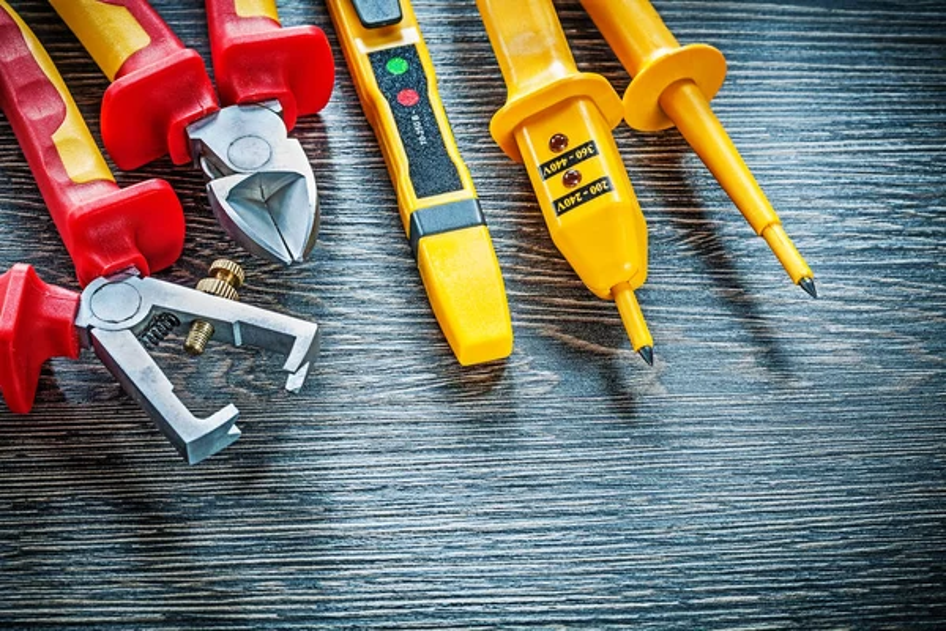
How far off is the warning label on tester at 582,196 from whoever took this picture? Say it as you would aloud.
fifty-four centimetres

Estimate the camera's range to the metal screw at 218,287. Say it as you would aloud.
fifty-three centimetres

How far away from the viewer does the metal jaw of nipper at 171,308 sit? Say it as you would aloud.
fifty-one centimetres

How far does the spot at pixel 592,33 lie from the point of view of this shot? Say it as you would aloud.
sixty centimetres

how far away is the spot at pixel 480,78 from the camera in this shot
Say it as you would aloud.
fifty-nine centimetres

